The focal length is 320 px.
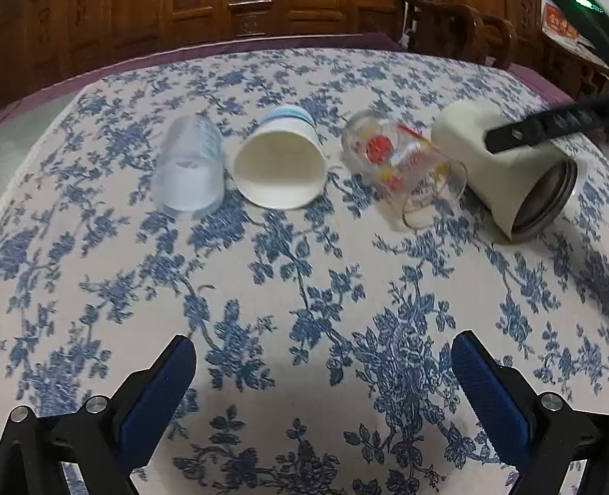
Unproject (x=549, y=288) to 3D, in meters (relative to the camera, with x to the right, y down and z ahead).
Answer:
(0.204, 0.035, 0.207)

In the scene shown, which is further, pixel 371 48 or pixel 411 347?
pixel 371 48

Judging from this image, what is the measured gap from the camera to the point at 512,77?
57.7cm

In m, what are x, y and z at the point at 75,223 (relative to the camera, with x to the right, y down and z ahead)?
(-0.219, -0.023, 0.245)

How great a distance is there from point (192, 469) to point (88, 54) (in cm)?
146.4

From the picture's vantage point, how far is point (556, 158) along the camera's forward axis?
0.587 ft

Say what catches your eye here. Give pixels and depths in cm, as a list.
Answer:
- tumbler [506, 169]: 20.3 cm

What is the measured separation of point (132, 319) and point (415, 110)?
0.402 metres

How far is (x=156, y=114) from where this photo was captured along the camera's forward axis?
1.219ft

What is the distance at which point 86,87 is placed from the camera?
1.581 ft

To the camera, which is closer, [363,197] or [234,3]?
[363,197]

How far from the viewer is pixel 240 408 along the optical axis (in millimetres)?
158

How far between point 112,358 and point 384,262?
0.657 ft

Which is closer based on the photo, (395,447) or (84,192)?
(395,447)

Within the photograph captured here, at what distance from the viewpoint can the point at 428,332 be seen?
0.189 meters

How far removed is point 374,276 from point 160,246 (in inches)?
6.43

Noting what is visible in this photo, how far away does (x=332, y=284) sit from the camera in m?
0.211

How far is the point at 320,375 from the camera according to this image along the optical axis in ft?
0.563
